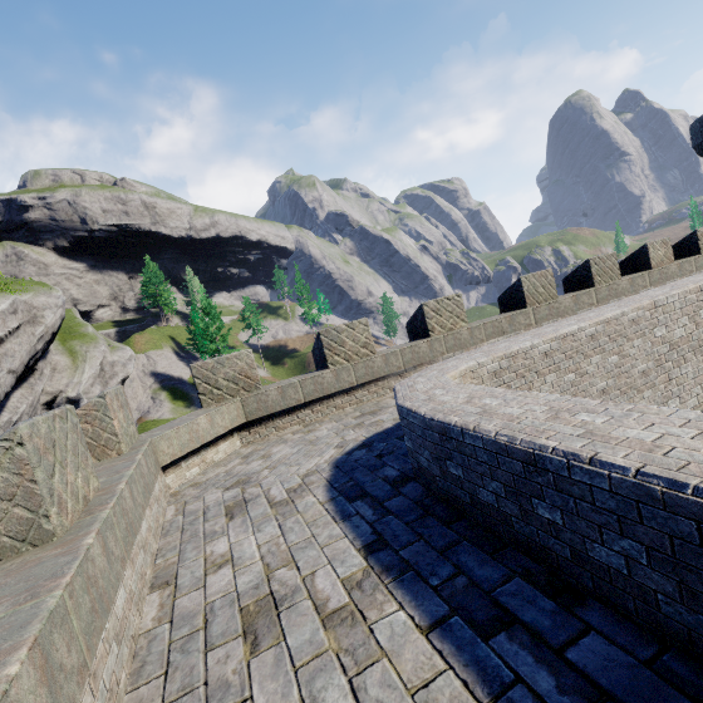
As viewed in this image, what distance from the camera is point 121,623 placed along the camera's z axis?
326 centimetres

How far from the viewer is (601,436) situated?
2.60 m

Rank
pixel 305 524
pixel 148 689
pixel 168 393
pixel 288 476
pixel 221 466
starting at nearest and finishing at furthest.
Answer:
1. pixel 148 689
2. pixel 305 524
3. pixel 288 476
4. pixel 221 466
5. pixel 168 393

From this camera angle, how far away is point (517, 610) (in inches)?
105

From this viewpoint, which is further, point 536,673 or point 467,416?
point 467,416

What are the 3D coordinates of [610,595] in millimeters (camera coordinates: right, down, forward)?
(1621, 1527, 2459)

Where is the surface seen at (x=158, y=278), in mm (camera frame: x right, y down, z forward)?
(-32735, -12447, 69656)

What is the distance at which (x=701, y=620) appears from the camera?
1959 mm

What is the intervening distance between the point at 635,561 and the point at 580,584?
60cm

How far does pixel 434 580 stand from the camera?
125 inches

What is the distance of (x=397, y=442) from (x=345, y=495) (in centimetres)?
164

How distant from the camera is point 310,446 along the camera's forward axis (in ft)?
25.0

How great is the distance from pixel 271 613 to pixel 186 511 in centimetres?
325

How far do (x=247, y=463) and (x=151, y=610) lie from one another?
380cm

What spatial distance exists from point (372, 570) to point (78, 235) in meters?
82.0

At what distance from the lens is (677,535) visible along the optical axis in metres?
1.95

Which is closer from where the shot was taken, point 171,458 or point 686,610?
point 686,610

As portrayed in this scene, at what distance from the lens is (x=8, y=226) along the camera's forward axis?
224ft

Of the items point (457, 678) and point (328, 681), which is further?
point (328, 681)

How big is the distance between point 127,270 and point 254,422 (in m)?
78.9

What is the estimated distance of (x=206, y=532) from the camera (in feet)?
17.0

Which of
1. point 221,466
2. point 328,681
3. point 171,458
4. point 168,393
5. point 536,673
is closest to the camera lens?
point 536,673

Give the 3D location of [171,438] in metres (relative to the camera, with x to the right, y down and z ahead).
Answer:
(-3.15, 1.54, 7.18)
